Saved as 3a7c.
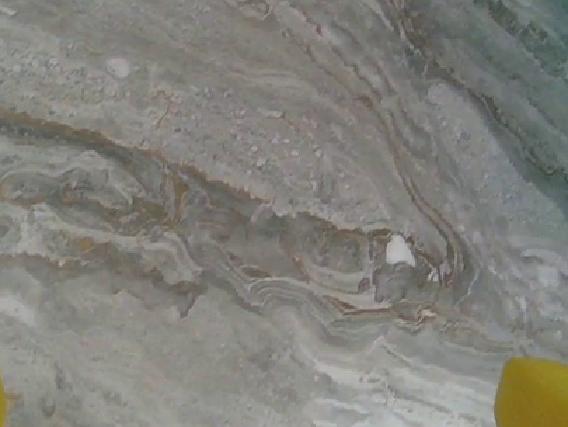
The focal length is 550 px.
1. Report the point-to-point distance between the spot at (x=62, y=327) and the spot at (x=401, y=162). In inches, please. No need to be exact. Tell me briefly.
My estimate is 8 inches.
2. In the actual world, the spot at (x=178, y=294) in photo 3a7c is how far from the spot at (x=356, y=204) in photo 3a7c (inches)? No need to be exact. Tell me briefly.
~5 inches
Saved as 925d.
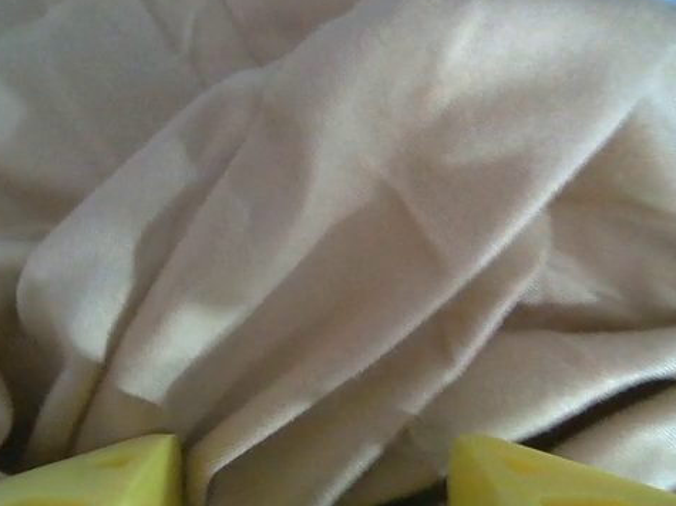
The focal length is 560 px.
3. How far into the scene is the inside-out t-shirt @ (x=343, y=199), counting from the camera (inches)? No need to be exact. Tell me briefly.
Estimated at 3 inches.
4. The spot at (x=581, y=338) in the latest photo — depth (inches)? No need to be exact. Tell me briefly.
That's 4 inches.
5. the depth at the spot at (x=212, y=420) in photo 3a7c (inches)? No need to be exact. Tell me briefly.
I'd estimate 9 inches.
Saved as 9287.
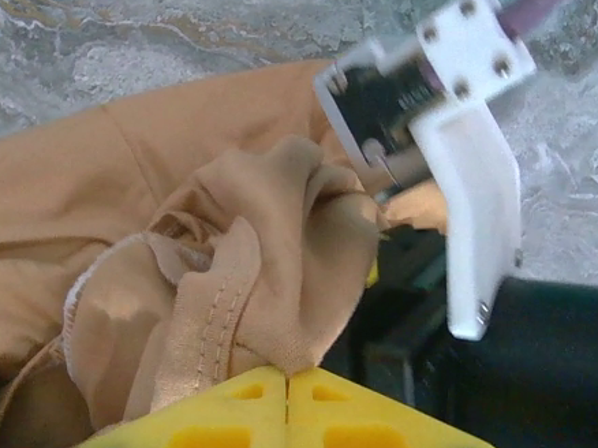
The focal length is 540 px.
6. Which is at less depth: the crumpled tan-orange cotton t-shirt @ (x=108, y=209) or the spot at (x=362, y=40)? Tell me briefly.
It looks like the crumpled tan-orange cotton t-shirt @ (x=108, y=209) is nearer.
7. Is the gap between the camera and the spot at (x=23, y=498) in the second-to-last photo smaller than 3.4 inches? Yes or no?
yes
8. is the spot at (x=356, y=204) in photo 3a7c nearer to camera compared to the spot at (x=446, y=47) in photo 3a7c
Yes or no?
yes
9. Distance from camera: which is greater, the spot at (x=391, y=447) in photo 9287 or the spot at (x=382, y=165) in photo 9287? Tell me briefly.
The spot at (x=382, y=165) in photo 9287 is further.
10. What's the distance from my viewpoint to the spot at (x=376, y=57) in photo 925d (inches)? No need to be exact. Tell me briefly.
Approximately 3 inches.
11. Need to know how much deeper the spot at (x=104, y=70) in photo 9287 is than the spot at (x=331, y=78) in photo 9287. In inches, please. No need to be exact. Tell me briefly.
The gap is 5 inches.
